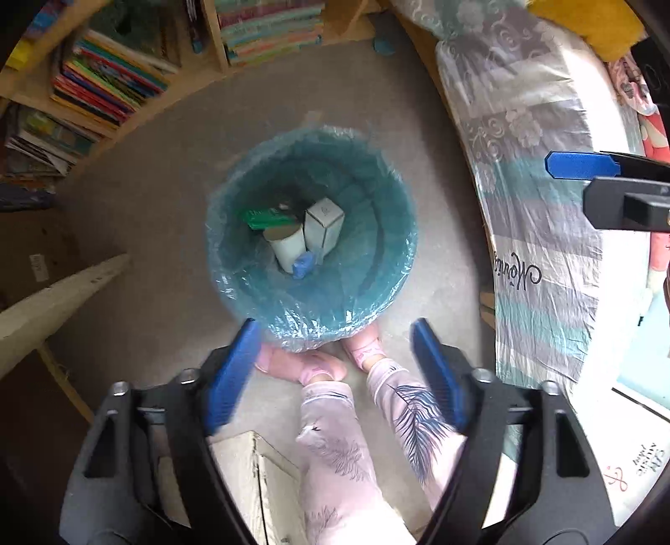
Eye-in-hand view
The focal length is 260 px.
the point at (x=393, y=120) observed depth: 38.7 cm
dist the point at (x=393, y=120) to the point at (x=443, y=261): 26.8 cm
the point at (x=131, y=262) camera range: 33.9 cm
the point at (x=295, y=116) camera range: 35.5 cm
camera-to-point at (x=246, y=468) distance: 32.9 cm
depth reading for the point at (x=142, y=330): 35.8 cm
